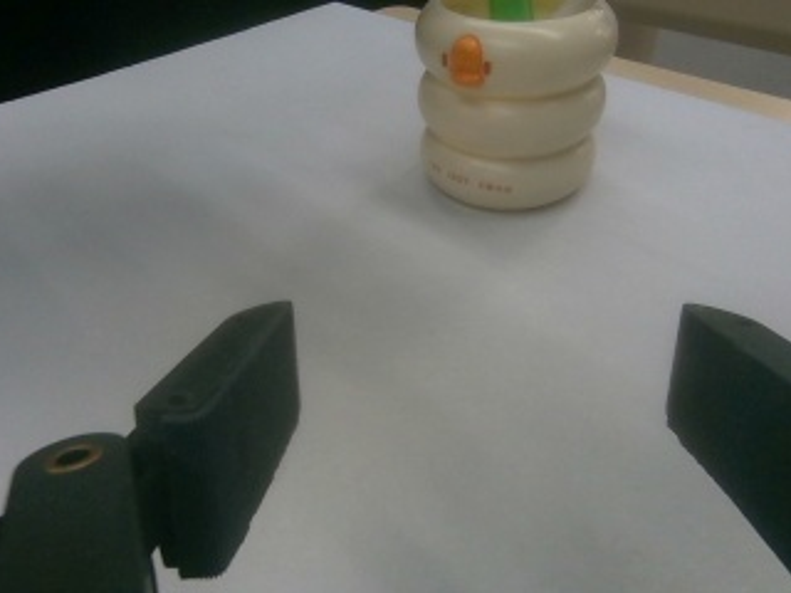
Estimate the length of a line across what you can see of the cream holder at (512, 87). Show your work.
True size ≈ 9.4 cm
Edge pixels: (421, 105), (601, 105)
Size in pixels = 601 - 421 = 180 px
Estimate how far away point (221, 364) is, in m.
0.08
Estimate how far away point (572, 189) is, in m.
0.30
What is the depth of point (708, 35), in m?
1.50
